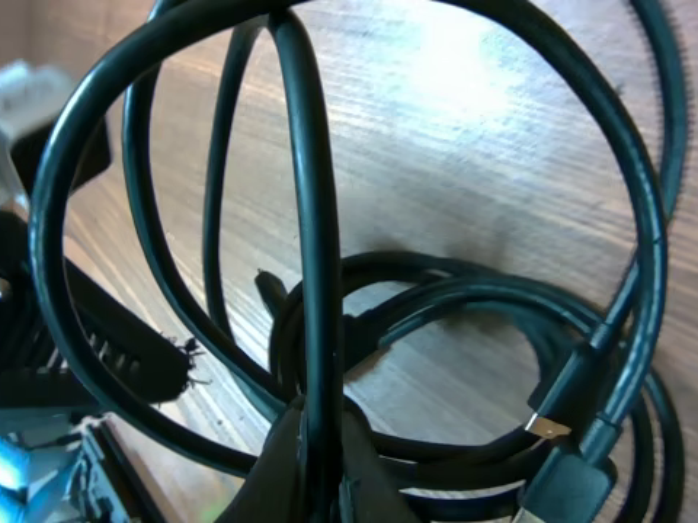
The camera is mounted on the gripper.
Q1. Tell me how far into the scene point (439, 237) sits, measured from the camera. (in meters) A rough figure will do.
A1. 0.22

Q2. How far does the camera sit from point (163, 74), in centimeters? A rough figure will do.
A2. 37

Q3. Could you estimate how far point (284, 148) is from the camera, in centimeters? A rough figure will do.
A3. 28

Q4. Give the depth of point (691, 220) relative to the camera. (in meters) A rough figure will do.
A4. 0.16

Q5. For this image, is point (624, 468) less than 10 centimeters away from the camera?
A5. no

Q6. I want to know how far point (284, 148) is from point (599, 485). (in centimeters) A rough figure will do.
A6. 22

